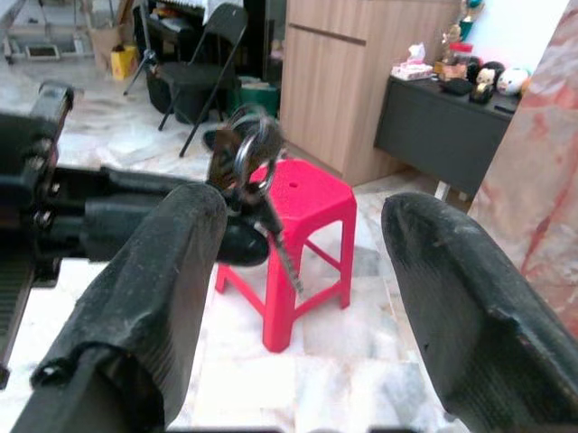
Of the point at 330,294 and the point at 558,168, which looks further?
the point at 330,294

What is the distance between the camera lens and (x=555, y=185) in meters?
0.648

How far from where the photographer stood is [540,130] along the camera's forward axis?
646mm

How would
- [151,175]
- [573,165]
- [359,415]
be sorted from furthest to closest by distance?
1. [359,415]
2. [573,165]
3. [151,175]

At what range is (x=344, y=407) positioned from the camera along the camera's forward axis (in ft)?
2.992

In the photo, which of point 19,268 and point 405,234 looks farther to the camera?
point 19,268

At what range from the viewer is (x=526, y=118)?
66.1 centimetres

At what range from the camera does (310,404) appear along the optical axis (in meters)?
0.908

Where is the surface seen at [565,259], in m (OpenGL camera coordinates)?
(0.507, -0.089, -0.662)

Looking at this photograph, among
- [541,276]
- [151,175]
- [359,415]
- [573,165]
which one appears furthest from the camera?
[359,415]

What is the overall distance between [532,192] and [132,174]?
751mm

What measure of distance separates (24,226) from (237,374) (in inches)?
37.47

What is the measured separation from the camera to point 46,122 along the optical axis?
0.122 meters

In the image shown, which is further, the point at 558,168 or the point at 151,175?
the point at 558,168

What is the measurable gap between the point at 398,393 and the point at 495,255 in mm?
1040

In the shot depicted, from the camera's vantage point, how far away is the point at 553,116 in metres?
0.628

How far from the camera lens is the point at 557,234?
2.174ft

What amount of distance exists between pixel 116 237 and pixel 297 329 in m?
1.042

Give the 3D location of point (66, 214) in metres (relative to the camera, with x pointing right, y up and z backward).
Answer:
(-0.071, -0.001, -0.114)

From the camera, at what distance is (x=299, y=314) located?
100.7 centimetres

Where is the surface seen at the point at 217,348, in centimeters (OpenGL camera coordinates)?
(-20.5, -38.7, -101.6)

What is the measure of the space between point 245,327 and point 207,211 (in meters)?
1.063

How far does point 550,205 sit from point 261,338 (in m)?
0.787
